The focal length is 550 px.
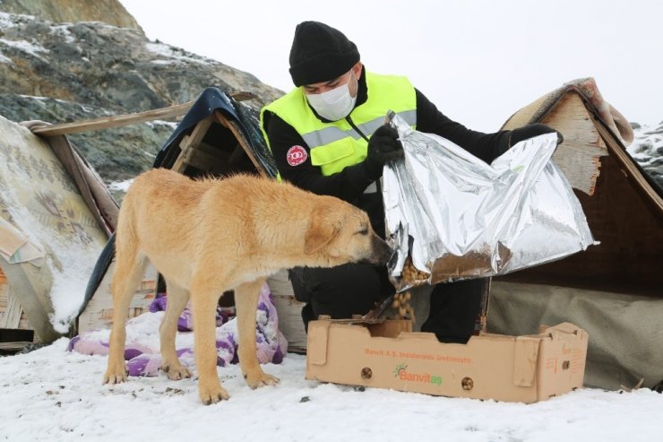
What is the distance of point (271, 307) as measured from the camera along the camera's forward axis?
4777 mm

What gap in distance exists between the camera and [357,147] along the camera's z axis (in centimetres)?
374

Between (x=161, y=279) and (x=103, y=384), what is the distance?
7.22ft

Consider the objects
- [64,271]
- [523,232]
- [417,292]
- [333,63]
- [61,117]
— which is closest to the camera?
[523,232]

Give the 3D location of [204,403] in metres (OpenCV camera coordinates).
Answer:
(-0.68, 0.98, 2.95)

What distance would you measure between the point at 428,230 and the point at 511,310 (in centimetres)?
200

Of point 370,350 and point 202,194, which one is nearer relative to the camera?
point 370,350

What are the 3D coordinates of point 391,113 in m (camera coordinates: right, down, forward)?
(0.36, -0.65, 3.29)

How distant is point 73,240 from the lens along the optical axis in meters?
6.33

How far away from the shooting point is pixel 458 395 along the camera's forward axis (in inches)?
109

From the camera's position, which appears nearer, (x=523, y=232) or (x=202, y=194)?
(x=523, y=232)

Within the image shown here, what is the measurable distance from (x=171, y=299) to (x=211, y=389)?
109 cm

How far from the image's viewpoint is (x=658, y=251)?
499cm

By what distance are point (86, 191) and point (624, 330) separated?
6133 mm

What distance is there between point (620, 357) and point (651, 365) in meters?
0.20

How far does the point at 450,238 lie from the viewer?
2.82 meters

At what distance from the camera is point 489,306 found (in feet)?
15.1

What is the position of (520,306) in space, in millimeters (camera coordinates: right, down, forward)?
(1551, 697, 4492)

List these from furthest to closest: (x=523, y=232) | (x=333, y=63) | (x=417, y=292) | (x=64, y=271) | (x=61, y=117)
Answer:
(x=61, y=117) → (x=64, y=271) → (x=417, y=292) → (x=333, y=63) → (x=523, y=232)

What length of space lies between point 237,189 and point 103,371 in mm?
1726

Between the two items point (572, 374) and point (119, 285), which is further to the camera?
point (119, 285)

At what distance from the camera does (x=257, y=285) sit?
3520mm

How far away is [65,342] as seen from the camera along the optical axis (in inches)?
198
